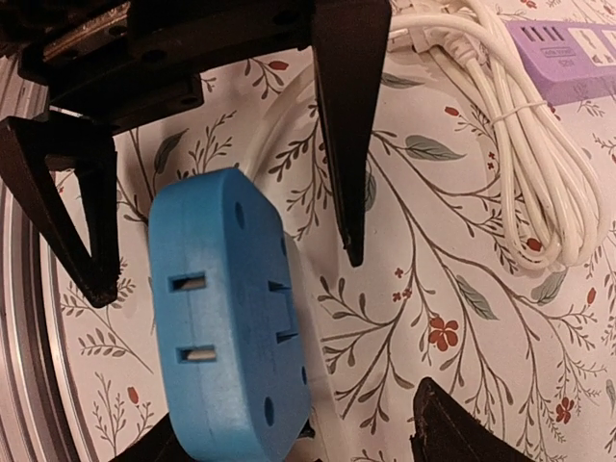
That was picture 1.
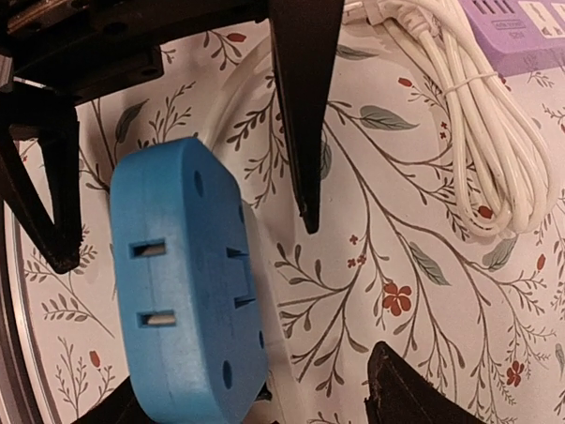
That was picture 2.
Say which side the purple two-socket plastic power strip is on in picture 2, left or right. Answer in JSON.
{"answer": "right"}
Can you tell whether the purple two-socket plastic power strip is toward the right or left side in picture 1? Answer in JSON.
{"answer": "right"}
